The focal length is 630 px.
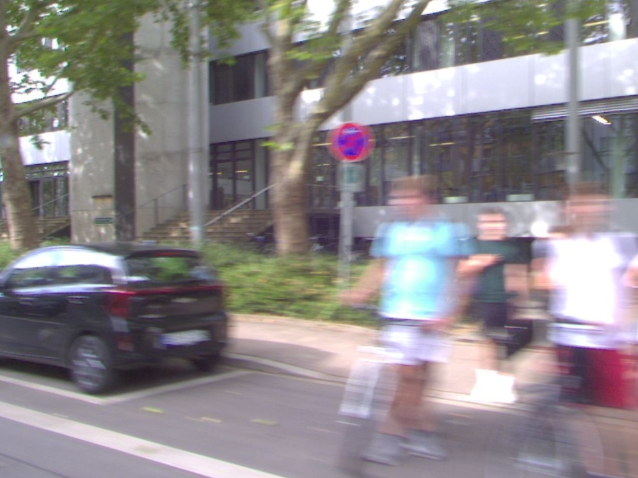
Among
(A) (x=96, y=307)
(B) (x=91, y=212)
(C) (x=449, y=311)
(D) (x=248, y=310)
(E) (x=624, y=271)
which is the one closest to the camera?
(E) (x=624, y=271)

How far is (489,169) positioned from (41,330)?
21.5 meters

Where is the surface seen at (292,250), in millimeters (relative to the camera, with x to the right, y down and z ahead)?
(-440, 185, 11227)

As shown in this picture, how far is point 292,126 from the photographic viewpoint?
11.4m

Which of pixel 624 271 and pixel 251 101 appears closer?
pixel 624 271

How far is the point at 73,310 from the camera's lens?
676 cm

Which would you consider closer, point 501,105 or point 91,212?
point 501,105

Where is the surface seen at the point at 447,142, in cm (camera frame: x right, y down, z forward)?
(610, -438, 2911)

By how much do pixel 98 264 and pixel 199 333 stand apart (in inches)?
50.0

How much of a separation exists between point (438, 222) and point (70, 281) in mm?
4513

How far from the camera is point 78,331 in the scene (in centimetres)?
678

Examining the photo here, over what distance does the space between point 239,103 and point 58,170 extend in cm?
1548

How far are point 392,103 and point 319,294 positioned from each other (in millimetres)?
15154

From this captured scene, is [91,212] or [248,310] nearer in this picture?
[248,310]

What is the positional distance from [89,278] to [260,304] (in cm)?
396

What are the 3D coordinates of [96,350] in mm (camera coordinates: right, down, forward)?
(-2144, 1049, 6474)

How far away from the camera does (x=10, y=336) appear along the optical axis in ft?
24.5

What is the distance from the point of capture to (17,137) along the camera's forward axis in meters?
16.4

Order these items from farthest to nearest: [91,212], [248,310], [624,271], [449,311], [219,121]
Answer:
[219,121] > [91,212] > [248,310] > [449,311] > [624,271]

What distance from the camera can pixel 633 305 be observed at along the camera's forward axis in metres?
3.57

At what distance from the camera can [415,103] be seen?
919 inches

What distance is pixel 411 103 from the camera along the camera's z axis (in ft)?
76.9

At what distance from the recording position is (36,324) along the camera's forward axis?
7.28 meters
